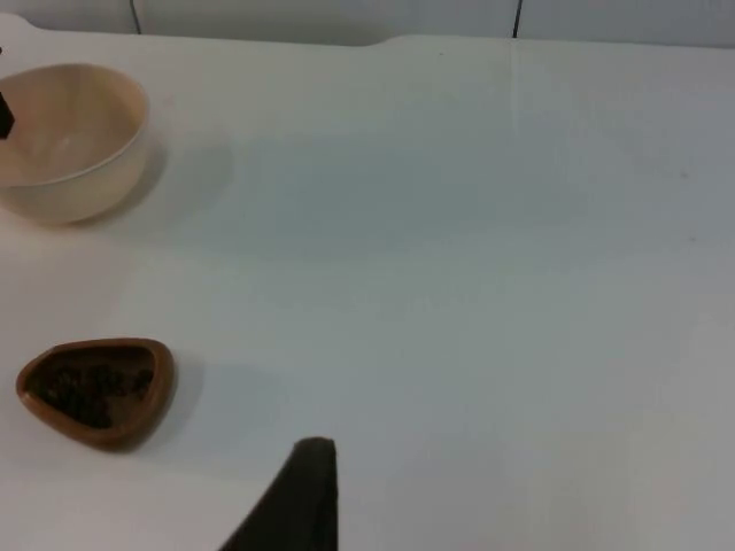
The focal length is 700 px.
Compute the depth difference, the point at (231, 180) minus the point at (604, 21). around -4.8 inches
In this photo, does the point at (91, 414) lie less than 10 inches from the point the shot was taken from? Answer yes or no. no
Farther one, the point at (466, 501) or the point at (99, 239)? the point at (99, 239)
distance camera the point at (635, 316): around 19.2 inches
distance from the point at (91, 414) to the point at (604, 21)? around 23.7 inches
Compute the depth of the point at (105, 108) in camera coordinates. around 22.9 inches
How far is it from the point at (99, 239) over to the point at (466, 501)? around 13.3 inches
